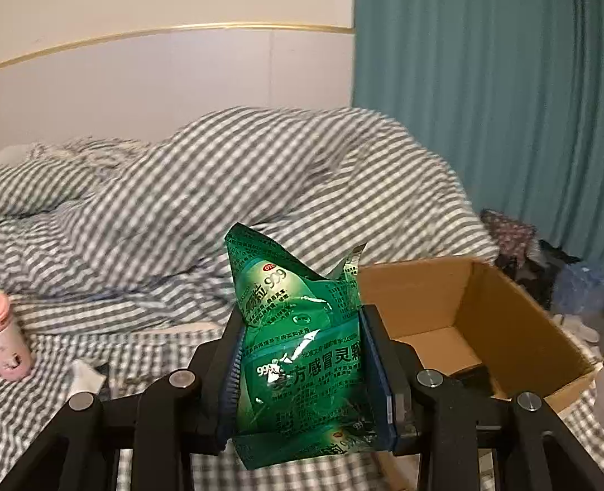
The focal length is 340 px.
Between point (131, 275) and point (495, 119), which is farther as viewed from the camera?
point (495, 119)

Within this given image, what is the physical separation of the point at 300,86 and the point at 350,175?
2.690 feet

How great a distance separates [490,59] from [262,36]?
115.1 cm

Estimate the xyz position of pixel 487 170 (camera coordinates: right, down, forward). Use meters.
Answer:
(1.038, -0.411, 1.698)

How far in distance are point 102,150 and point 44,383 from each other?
55.5 cm

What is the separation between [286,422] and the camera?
9.8cm

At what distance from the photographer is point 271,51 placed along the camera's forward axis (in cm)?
115.0

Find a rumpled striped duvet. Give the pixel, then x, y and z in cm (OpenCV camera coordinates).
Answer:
[204,191], at (-14.3, -7.8, 48.6)

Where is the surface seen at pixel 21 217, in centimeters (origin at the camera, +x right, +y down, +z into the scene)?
(-54.4, -4.6, 50.2)

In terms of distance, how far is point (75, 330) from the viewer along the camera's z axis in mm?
490

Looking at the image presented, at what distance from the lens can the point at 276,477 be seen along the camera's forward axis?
329mm

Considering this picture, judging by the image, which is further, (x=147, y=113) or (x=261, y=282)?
(x=147, y=113)

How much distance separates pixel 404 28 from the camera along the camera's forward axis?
123.1 centimetres

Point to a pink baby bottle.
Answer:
(0, 336)

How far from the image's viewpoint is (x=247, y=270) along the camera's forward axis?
103mm

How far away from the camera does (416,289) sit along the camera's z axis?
47.5 centimetres

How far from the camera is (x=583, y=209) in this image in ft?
5.45

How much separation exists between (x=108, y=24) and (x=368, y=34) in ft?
3.46

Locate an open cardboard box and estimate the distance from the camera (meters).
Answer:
[507, 308], 0.408 meters

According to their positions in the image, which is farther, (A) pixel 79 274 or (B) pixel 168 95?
(B) pixel 168 95

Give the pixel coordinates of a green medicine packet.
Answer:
(300,347)
